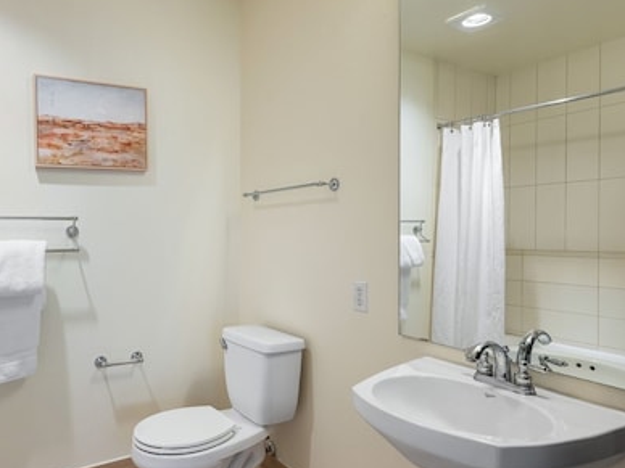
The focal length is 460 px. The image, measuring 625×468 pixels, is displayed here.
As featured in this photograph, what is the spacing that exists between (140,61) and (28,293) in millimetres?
1228

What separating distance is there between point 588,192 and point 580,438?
61 cm

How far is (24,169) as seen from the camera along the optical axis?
184 cm

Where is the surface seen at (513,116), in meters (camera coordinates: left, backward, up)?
(-0.57, -1.44, 0.35)

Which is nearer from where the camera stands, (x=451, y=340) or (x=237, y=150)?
(x=451, y=340)

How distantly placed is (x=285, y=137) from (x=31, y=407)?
170 cm

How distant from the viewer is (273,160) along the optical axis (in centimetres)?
227

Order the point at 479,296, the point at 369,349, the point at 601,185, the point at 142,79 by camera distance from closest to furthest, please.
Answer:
1. the point at 601,185
2. the point at 479,296
3. the point at 369,349
4. the point at 142,79

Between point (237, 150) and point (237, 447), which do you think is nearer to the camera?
point (237, 447)

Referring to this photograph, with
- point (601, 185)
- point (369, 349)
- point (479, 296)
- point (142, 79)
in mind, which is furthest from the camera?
point (142, 79)

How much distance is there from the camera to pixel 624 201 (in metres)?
1.24

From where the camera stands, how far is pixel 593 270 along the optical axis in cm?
130

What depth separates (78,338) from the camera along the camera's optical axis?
6.53 feet

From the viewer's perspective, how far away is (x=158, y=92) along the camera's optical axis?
2.21m

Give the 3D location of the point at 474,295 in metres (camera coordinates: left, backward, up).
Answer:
(-0.49, -1.53, -0.19)

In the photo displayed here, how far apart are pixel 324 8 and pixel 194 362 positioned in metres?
1.82

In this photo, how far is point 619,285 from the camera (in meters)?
1.24

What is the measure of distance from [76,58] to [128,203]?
0.71 m

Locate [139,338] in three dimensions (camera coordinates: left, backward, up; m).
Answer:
(0.87, -2.17, -0.52)

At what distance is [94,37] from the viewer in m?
2.01

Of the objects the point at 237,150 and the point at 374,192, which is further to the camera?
the point at 237,150

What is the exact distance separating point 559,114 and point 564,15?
27 centimetres

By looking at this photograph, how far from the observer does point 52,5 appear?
1.90m
